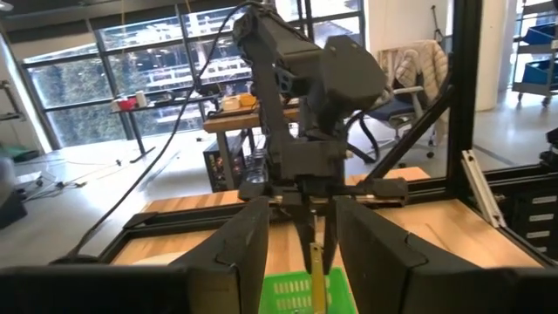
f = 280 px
> Check the distance from my fingertips to the thin yellowish strip located at (316, 275). In millimeters, please. Leave out the unit.
207
